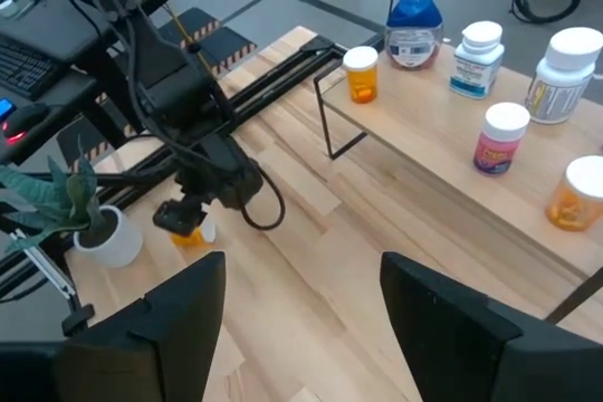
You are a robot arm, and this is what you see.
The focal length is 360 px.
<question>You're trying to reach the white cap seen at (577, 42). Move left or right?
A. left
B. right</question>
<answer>B</answer>
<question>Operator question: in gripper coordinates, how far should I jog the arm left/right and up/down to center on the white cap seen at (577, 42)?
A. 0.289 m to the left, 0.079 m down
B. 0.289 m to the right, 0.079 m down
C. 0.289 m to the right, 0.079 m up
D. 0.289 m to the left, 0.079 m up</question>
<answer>C</answer>
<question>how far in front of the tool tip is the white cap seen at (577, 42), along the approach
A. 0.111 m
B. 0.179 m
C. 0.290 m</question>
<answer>C</answer>
